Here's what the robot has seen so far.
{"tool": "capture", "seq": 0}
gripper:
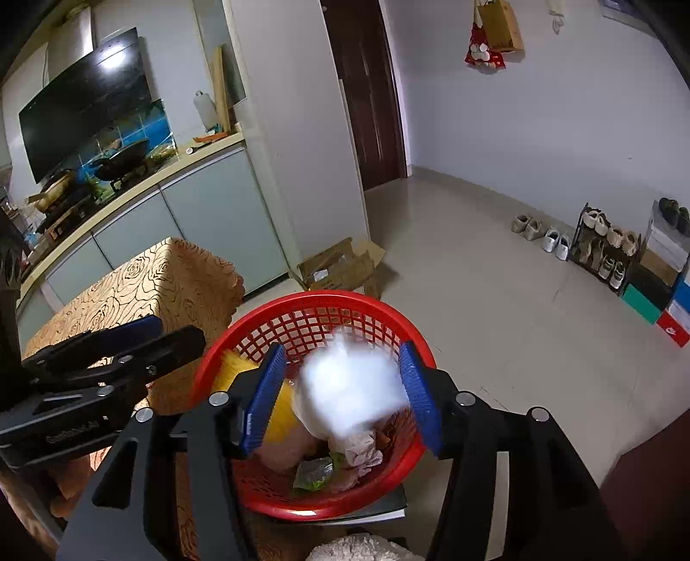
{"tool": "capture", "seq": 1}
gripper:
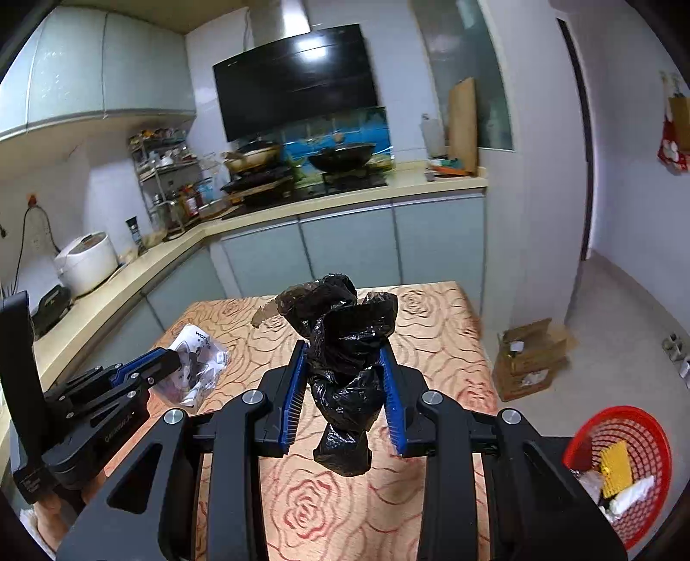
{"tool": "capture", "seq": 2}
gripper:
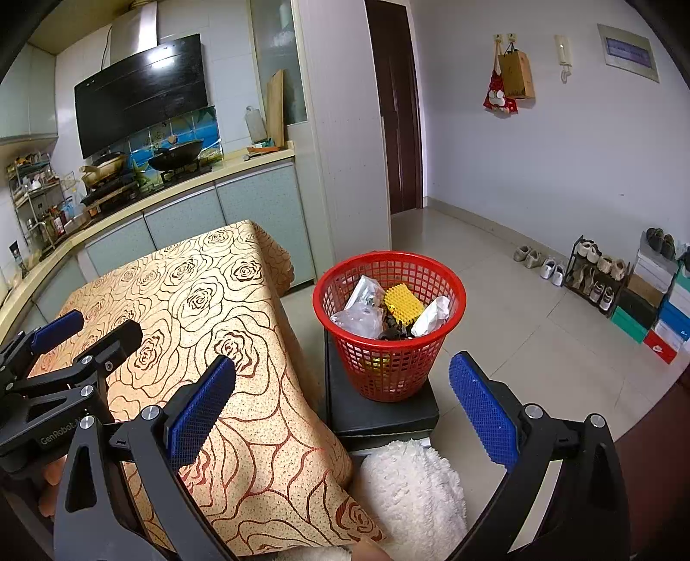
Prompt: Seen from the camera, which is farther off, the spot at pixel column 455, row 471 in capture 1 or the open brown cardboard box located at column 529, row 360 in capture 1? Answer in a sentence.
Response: Between the spot at pixel column 455, row 471 in capture 1 and the open brown cardboard box located at column 529, row 360 in capture 1, the greater distance from the camera belongs to the open brown cardboard box located at column 529, row 360 in capture 1.

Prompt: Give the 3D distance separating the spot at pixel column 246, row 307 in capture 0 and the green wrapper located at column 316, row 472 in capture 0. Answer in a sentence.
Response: The spot at pixel column 246, row 307 in capture 0 and the green wrapper located at column 316, row 472 in capture 0 sit about 1.18 m from each other.

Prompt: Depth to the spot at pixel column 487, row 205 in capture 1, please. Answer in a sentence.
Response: The estimated depth of the spot at pixel column 487, row 205 in capture 1 from the camera is 0.90 m.

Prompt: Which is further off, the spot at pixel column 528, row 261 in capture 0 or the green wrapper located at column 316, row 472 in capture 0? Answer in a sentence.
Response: Between the green wrapper located at column 316, row 472 in capture 0 and the spot at pixel column 528, row 261 in capture 0, the one that lies farther from the camera is the spot at pixel column 528, row 261 in capture 0.

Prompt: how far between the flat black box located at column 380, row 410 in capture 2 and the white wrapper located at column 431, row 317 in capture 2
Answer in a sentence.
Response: Going straight from the flat black box located at column 380, row 410 in capture 2 to the white wrapper located at column 431, row 317 in capture 2 covers 0.17 m.

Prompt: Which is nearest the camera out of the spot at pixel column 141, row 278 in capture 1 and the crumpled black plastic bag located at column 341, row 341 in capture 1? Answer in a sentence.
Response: Between the spot at pixel column 141, row 278 in capture 1 and the crumpled black plastic bag located at column 341, row 341 in capture 1, the one that comes first in depth is the crumpled black plastic bag located at column 341, row 341 in capture 1.

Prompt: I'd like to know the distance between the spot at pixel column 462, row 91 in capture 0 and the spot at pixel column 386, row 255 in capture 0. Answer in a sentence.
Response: Going straight from the spot at pixel column 462, row 91 in capture 0 to the spot at pixel column 386, row 255 in capture 0 covers 1.26 m.

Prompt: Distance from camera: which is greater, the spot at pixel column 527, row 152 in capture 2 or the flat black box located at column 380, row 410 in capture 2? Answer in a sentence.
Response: When the spot at pixel column 527, row 152 in capture 2 and the flat black box located at column 380, row 410 in capture 2 are compared by camera distance, the farther is the spot at pixel column 527, row 152 in capture 2.

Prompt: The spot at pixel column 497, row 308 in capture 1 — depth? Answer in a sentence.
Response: The spot at pixel column 497, row 308 in capture 1 appears at a camera distance of 0.97 m.

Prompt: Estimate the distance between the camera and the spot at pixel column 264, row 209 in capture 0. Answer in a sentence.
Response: The z-distance from the camera to the spot at pixel column 264, row 209 in capture 0 is 1.09 m.

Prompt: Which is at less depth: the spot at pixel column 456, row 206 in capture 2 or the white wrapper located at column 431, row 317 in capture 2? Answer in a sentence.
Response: Between the spot at pixel column 456, row 206 in capture 2 and the white wrapper located at column 431, row 317 in capture 2, the one that comes first in depth is the white wrapper located at column 431, row 317 in capture 2.

